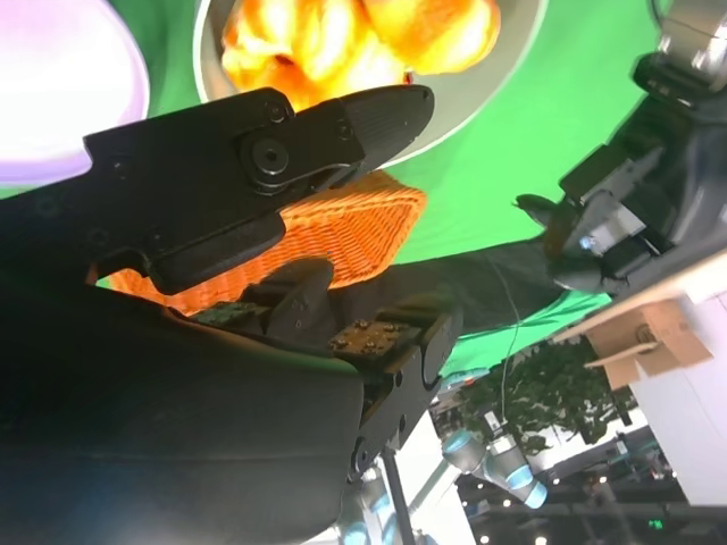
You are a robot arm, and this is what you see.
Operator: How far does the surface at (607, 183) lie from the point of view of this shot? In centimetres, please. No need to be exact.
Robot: Around 27 centimetres.
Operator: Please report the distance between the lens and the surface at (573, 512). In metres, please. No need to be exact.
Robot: That's 5.59 metres.
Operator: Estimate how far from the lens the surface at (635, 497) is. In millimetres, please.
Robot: Estimated at 5262 millimetres.
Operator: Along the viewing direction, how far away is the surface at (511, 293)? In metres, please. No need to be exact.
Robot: Looks like 1.16 metres.
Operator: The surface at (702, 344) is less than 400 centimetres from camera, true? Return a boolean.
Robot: True
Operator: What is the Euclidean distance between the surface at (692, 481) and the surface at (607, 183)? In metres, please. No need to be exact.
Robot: Around 2.81 metres, point to point.
